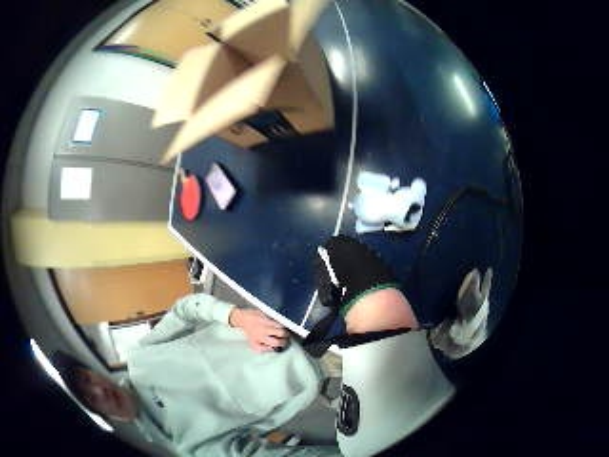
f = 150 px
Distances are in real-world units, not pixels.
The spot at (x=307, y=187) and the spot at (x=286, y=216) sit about 7 cm from each other.
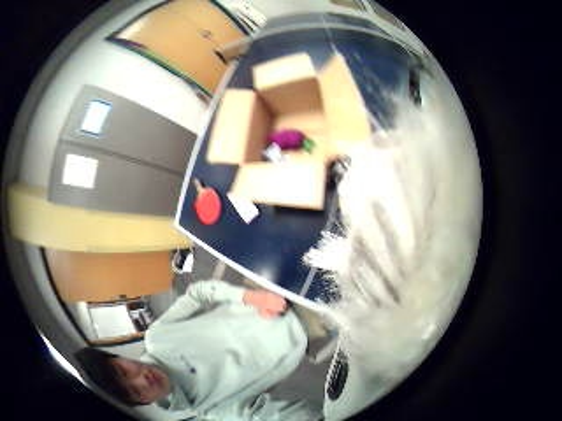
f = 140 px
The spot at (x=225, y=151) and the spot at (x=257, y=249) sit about 34 cm from each other.
